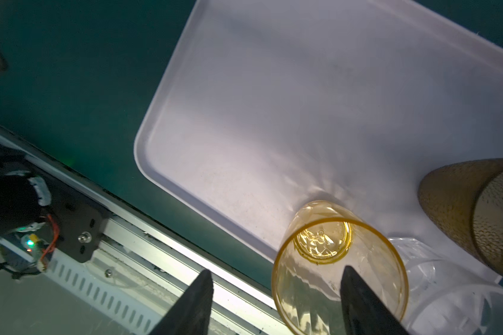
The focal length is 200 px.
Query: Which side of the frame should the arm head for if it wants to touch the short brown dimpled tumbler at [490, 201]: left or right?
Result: right
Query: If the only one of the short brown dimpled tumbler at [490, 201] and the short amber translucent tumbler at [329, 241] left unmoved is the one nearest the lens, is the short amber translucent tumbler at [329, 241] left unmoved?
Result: no
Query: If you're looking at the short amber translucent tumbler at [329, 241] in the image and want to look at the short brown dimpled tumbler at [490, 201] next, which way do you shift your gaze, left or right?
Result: right
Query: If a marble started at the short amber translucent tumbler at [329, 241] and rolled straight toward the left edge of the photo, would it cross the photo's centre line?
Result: yes
